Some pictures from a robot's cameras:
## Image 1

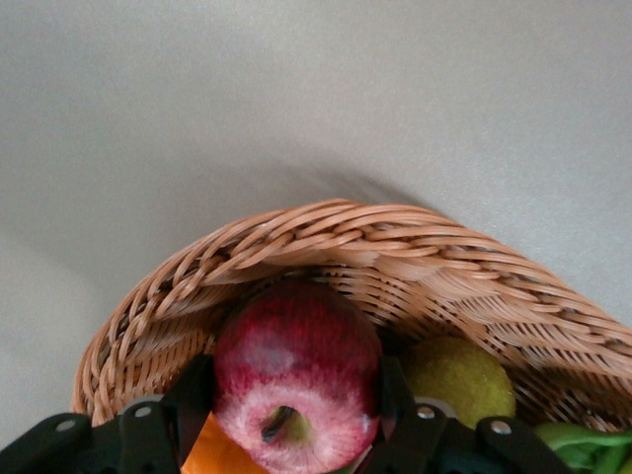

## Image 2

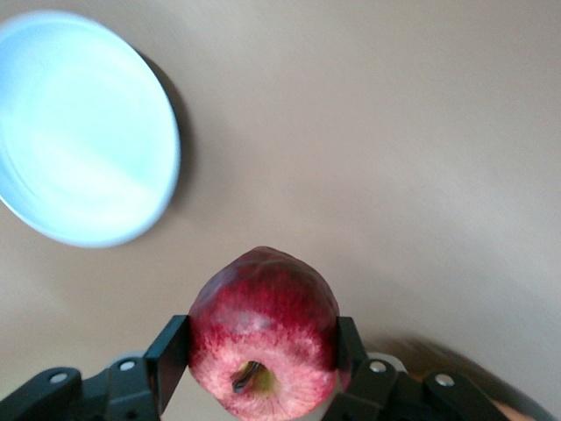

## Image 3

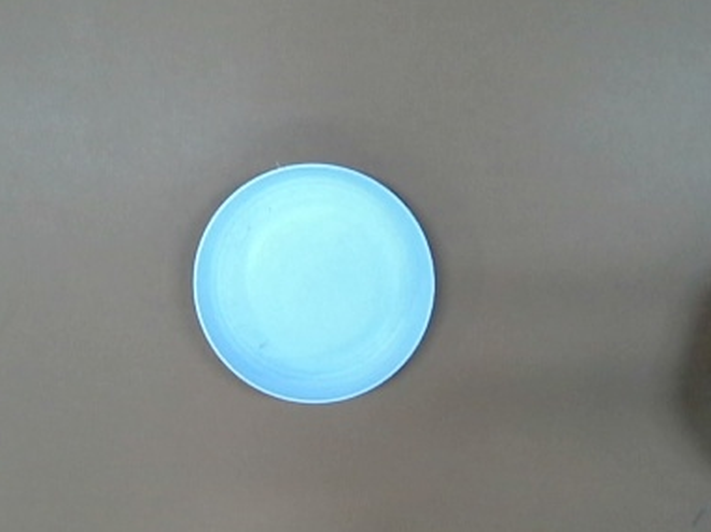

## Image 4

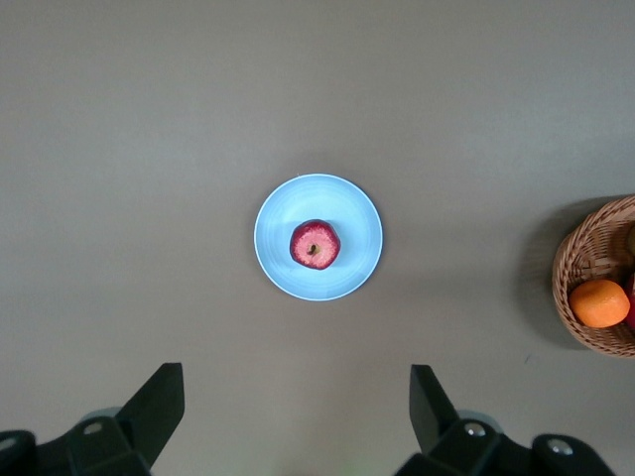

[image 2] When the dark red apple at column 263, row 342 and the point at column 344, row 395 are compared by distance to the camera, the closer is the point at column 344, row 395.
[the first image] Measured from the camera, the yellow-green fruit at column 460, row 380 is 172mm away.
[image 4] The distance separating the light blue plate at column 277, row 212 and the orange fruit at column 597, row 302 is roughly 491mm.
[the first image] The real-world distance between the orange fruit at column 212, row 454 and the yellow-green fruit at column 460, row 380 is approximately 113mm.
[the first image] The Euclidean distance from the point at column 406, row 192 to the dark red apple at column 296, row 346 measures 107mm.
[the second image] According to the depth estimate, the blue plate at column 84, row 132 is 316mm from the camera.
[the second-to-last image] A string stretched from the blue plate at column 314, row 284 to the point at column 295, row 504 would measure 204mm.
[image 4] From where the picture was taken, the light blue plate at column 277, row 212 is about 607mm away.
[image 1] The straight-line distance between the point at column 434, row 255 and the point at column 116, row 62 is 179mm.
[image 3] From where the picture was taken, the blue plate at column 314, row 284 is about 614mm away.
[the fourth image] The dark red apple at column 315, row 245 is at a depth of 538mm.
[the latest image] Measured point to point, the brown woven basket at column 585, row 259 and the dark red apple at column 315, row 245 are 429mm apart.
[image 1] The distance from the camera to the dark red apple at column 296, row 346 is 130mm.
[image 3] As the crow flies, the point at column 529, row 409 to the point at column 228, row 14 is 419mm.
